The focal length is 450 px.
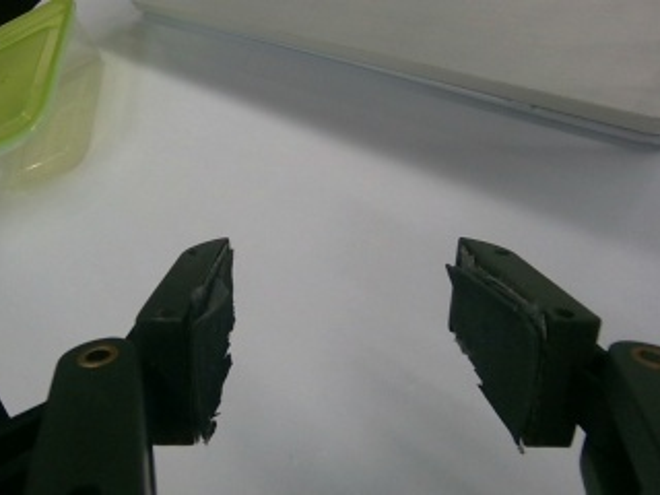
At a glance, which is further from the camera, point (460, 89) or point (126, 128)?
point (126, 128)

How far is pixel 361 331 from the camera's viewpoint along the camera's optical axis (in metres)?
0.19

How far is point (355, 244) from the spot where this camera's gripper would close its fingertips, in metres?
0.10

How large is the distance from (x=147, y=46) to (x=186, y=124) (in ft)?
0.36

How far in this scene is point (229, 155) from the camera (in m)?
0.27

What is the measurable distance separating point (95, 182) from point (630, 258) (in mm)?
305

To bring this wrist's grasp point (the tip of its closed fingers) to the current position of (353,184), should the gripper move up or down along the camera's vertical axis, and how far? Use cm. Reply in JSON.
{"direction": "up", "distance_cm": 3.8}

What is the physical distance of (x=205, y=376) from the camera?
7.6 cm

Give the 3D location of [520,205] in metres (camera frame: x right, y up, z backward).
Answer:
(0.081, 0.018, -0.196)

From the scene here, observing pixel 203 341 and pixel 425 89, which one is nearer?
pixel 203 341

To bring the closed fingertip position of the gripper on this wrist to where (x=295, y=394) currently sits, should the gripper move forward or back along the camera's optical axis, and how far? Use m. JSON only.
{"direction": "forward", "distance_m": 0.078}

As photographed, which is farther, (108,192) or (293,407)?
(108,192)

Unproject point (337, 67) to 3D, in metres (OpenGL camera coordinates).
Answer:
(0.004, 0.109, -0.270)

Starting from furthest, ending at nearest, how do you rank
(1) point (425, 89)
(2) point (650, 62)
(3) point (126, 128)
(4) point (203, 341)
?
(3) point (126, 128)
(1) point (425, 89)
(2) point (650, 62)
(4) point (203, 341)

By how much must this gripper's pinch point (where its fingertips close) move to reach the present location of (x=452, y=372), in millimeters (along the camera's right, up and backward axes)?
(45, -42, -63)

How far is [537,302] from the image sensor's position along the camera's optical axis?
0.247ft

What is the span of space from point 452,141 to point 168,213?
165mm

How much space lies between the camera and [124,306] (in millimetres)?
244

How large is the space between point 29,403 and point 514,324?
0.858ft

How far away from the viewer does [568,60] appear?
0.20 meters

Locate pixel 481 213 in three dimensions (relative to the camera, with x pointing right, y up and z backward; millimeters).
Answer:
(66, 15, -200)

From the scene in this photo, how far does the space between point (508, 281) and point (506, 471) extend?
0.345 ft

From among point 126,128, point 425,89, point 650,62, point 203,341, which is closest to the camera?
point 203,341

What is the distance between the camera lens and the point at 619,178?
0.19m

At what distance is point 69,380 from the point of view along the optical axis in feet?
0.20

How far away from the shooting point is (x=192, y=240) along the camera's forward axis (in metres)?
0.25

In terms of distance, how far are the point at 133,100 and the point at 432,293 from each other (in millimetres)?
267
